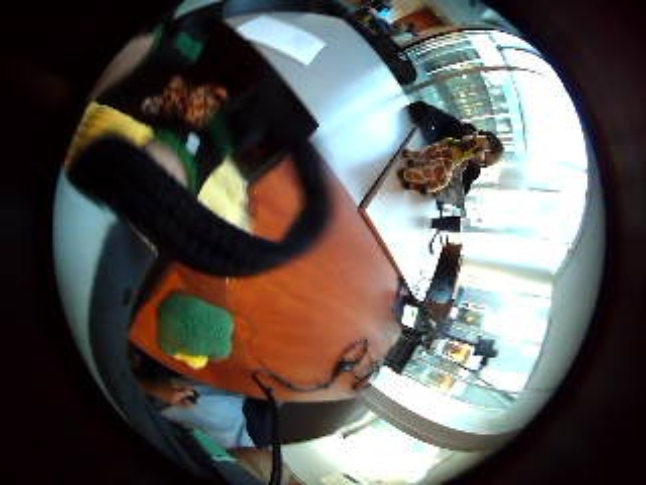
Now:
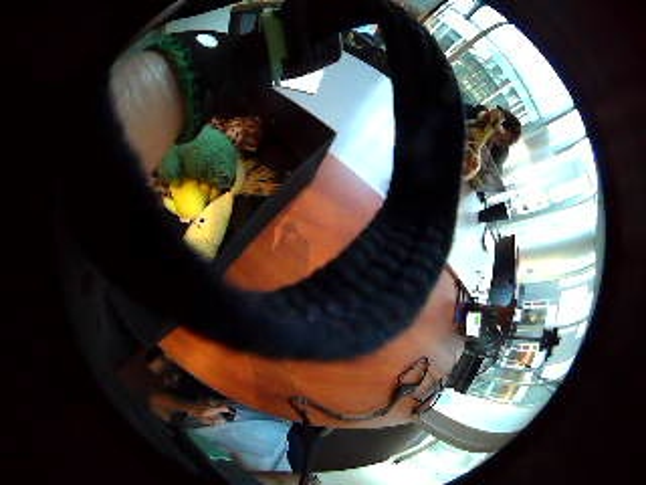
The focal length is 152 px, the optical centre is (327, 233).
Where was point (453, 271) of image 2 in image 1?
[397, 267]
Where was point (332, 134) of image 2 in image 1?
[316, 126]
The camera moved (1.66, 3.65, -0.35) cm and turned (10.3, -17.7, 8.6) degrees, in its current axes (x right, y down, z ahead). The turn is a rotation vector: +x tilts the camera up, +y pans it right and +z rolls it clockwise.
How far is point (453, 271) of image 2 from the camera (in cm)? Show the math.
In image 1: (397, 267)
Lens distortion: too large to triangulate
Depth by eye ≈ 43.3 cm
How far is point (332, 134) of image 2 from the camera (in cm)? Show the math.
In image 1: (316, 126)
Lens distortion: too large to triangulate
Depth by eye ≈ 19.4 cm
